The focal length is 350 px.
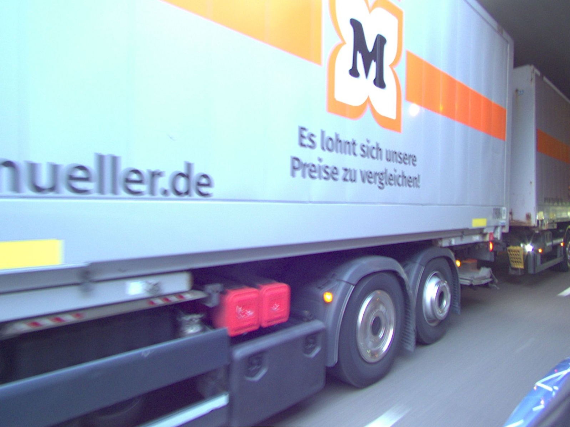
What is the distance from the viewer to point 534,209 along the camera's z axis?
6.58m

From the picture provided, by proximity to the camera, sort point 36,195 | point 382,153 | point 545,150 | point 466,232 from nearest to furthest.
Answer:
point 36,195 < point 382,153 < point 466,232 < point 545,150

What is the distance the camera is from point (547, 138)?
6.91 metres

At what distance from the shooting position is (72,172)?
135 cm

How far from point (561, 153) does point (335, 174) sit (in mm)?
7719

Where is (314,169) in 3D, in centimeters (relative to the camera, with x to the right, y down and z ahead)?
(19, -28, 234)

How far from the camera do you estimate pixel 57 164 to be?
124 centimetres

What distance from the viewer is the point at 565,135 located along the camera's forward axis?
8090 mm

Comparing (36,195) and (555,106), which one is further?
(555,106)

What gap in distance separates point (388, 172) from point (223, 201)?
5.33 feet

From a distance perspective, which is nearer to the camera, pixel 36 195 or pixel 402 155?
pixel 36 195

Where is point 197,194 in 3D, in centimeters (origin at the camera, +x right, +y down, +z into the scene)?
(-41, -9, 166)

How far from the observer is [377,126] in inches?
116

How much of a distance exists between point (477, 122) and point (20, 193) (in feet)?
15.6

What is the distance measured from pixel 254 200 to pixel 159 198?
0.50 meters

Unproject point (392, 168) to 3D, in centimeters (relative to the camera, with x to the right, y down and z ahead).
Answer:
(93, -37, 313)

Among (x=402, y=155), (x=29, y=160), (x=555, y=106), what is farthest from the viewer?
(x=555, y=106)

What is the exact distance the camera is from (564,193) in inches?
314

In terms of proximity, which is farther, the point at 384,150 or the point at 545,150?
the point at 545,150

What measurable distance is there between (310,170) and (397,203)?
4.15 feet

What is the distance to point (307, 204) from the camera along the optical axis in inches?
91.9

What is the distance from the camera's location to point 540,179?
6576 mm

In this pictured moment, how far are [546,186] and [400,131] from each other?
5.18m
